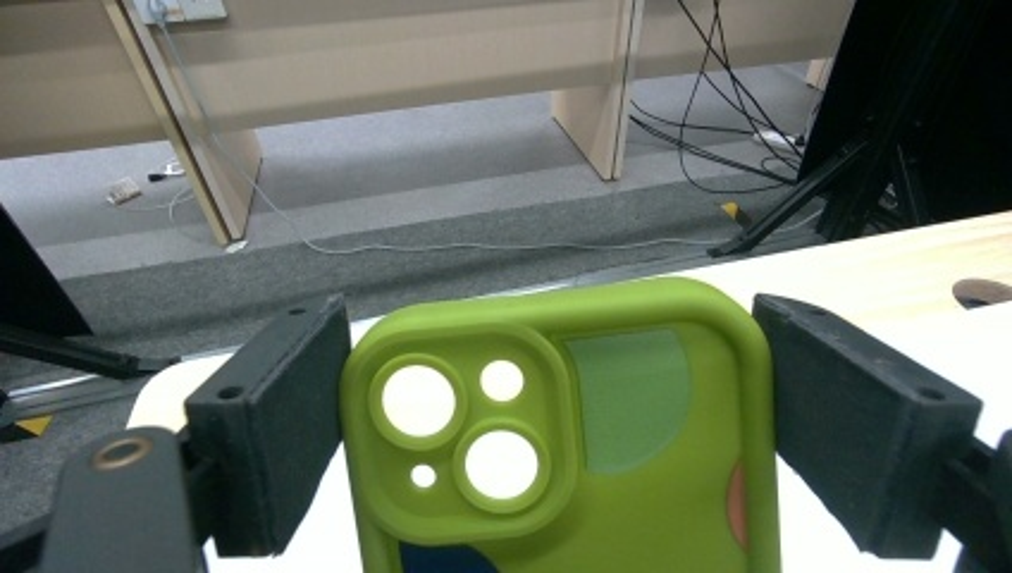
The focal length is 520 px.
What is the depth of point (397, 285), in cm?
138.7
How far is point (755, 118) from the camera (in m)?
1.956
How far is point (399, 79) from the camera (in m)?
1.419
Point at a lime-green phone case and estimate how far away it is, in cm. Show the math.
Position in the image: (557, 414)
Endpoints: (344, 426), (772, 426)
Span in the image = 772 − 344 = 428 px
True span ≈ 7.3 cm
Depth = focal length × true span ÷ span in the image = 520 × 7.3 ÷ 428 = 8.9 cm
